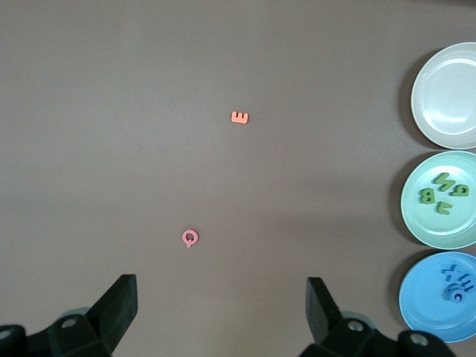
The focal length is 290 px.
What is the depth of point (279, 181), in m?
0.598
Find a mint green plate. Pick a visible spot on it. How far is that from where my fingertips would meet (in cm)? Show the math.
Where the fingertips would meet: at (222, 290), depth ~ 16.4 cm
Mint green plate: at (439, 193), depth ~ 58.3 cm
Ahead = object depth - fingertip depth = 58.3 - 16.4 = 41.9 cm
Right of the fingertips ~ 41.6 cm
Down from the fingertips ~ -3.8 cm
Distance = sqrt(ahead**2 + right**2 + down**2) = sqrt(41.9**2 + 41.6**2 + (-3.8)**2) = 59.2 cm
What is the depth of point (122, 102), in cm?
59.1
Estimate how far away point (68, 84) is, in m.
0.590
